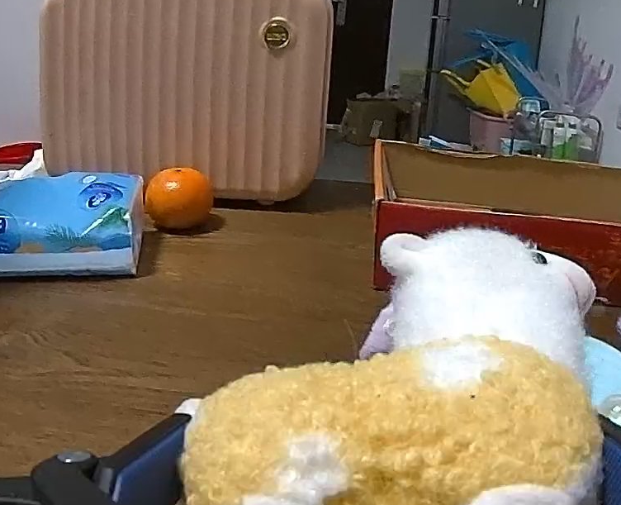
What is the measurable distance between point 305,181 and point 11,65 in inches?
105.41

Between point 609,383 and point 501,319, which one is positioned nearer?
point 501,319

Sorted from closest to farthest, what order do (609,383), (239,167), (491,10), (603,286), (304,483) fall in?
(304,483) < (609,383) < (603,286) < (239,167) < (491,10)

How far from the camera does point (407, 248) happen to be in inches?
6.95

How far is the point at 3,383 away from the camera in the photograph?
0.33 meters

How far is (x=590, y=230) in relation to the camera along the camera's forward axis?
0.43 meters

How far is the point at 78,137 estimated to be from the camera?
1.982ft

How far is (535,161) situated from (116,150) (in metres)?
0.44

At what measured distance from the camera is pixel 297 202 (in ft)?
2.13

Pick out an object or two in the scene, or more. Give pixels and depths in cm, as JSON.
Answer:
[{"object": "blue tissue pack", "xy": [57, 221], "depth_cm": 44.2}]

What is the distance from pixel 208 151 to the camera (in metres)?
0.60

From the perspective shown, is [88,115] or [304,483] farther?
[88,115]

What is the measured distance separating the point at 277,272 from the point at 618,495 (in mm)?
398

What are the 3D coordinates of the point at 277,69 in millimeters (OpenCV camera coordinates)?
(-34, -173, 569)

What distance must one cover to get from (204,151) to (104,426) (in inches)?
14.01

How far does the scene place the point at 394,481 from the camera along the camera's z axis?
0.11 meters

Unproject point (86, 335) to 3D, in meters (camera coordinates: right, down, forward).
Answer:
(-0.148, 0.053, 0.386)

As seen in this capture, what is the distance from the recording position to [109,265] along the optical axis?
45.8 centimetres
